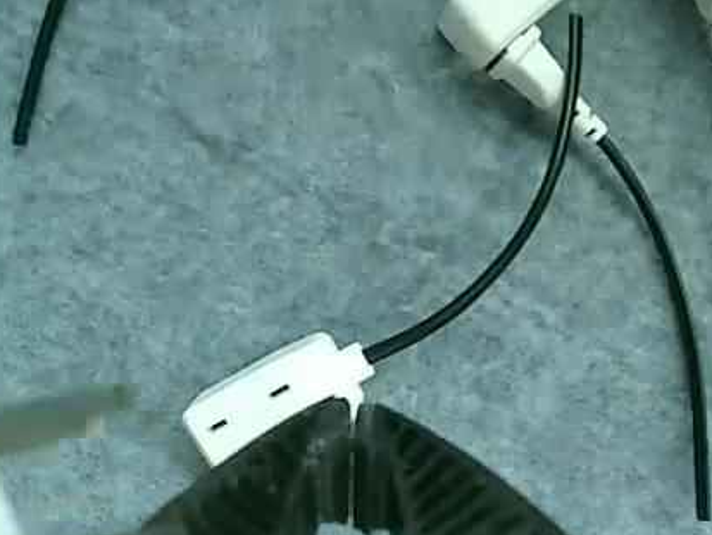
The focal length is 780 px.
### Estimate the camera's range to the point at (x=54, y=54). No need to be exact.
10 in

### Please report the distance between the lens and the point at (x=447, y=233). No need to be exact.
10 in

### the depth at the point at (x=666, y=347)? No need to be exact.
10 in

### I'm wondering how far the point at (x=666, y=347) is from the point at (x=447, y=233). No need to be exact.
3 in

